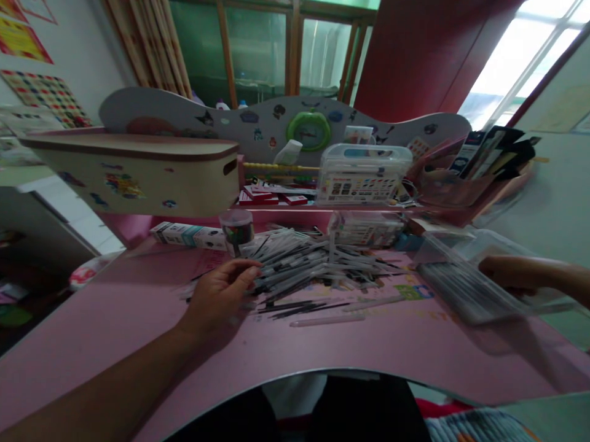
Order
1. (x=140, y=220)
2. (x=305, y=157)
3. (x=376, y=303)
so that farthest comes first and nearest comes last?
(x=140, y=220) → (x=305, y=157) → (x=376, y=303)

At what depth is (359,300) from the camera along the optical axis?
35.3 centimetres

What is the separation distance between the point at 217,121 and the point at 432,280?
61.2 centimetres

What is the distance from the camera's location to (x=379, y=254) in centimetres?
47.3

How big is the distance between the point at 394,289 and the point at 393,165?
325 millimetres

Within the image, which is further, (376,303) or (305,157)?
(305,157)

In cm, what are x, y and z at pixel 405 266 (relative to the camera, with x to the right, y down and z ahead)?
(26.0, 14.2, 44.1)

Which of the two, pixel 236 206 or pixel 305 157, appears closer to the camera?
pixel 236 206

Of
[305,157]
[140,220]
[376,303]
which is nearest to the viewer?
[376,303]

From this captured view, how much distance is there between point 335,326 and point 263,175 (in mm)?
405

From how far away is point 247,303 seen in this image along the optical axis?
336 mm

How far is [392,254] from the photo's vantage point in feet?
1.543

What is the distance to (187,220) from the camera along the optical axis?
531mm

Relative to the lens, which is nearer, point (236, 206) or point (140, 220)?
point (236, 206)

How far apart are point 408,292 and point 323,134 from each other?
1.516 feet

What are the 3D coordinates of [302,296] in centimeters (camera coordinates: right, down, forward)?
(1.5, 18.5, 35.3)

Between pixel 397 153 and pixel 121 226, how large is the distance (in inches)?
23.39

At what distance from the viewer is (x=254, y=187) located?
39.9 centimetres

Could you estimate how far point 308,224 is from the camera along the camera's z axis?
576 millimetres

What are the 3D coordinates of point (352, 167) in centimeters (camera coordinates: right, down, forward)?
(10.7, -13.0, 34.3)

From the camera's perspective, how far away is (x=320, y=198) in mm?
381

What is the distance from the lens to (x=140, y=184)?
0.270 m

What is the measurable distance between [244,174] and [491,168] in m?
0.496
